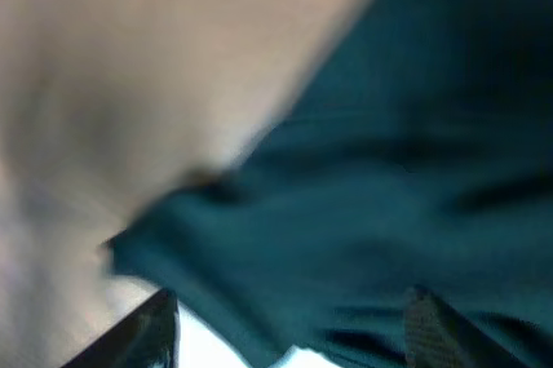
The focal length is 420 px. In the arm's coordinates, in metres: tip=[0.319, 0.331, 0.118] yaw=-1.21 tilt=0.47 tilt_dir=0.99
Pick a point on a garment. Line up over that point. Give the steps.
Garment: at (477, 169)
Where the gripper would land: (360, 225)
Offset right in the picture ≈ 0.054 m
Offset up in the picture ≈ 0.030 m
Picture right, in the arm's axes = (cos(yaw), sin(yaw)) = (cos(-1.21), sin(-1.21)) = (0.353, -0.936)
Picture up, in the arm's axes = (-sin(yaw), cos(yaw)) = (0.936, 0.353)
Move = offset right × picture right + offset up × picture up = 0.054 × (0.353, -0.936) + 0.030 × (0.936, 0.353) = (0.047, -0.040) m
Goal = tip + move = (0.319, 0.331) + (0.047, -0.040) = (0.366, 0.291) m
Distance to move = √(0.047² + (-0.040)²) = 0.062 m
Lined up before moving (within 0.02 m)? 0.062 ≥ 0.02, so no
